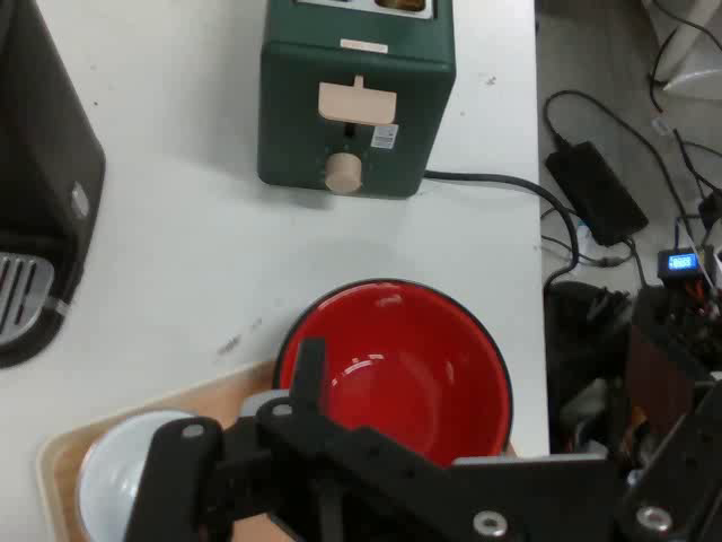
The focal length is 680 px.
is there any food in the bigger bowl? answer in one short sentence no, the bigger bowl looks empty.
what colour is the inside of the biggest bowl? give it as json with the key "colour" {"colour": "red"}
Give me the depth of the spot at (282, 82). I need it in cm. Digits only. 44.7
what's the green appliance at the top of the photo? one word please toaster
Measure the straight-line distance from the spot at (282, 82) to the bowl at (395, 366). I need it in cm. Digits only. 21.6
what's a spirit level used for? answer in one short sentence it's used to check whether a surface is perfectly horizontal or vertical.
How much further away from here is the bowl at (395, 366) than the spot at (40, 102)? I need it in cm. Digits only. 9.5
